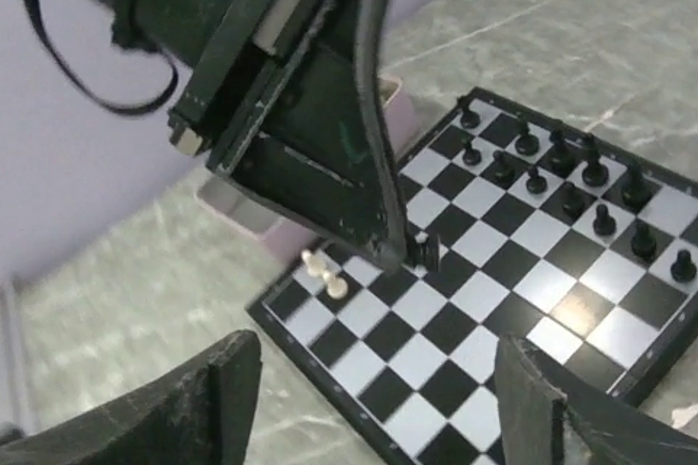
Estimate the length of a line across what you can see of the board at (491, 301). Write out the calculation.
Actual size ≈ 28.1 cm
Edges: (369, 442), (622, 150)
Size in pixels = √((622 - 369)² + (442 - 150)²) = 386 px
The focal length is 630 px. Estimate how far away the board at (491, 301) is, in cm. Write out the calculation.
Depth = focal length × actual size / size in pixels = 630 × 28.1 / 386 = 45.9 cm
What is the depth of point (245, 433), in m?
0.134
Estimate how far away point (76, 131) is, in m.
0.616
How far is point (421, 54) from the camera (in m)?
0.649
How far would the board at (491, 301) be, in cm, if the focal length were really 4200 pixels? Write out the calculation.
Depth = focal length × actual size / size in pixels = 4200 × 28.1 / 386 = 305.8 cm
